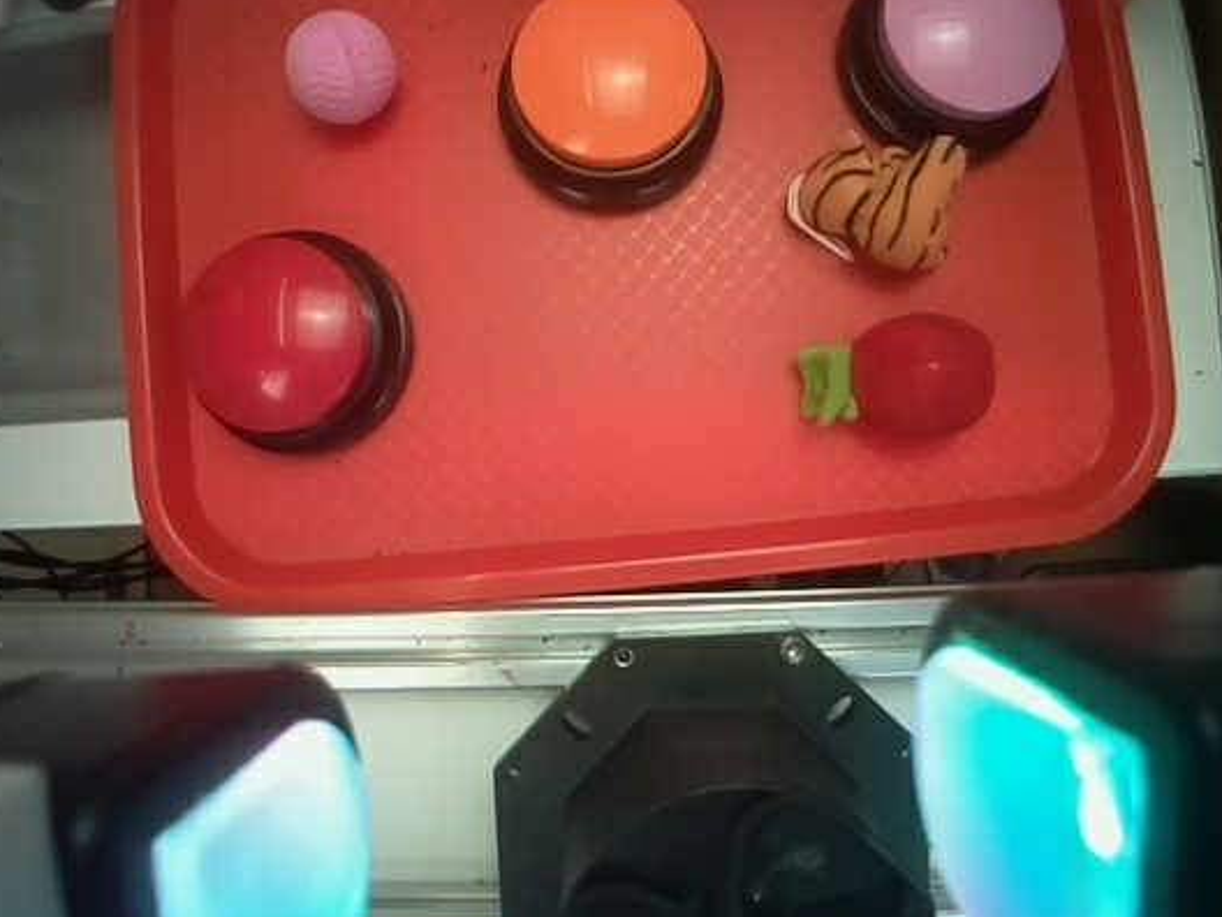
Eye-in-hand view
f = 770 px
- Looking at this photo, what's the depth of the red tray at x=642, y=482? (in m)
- The camera is 0.302 m from the red tray at x=642, y=482.
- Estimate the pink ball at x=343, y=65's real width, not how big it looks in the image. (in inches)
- 1.6 in, roughly.
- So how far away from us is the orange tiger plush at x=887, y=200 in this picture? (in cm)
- Looks like 27.0 cm.
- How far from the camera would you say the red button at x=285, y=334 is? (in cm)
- 26.6 cm or so.
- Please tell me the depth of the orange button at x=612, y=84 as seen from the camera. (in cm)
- Maybe 27.0 cm.
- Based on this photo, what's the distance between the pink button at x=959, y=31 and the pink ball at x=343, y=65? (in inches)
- It comes to 9.0 in.
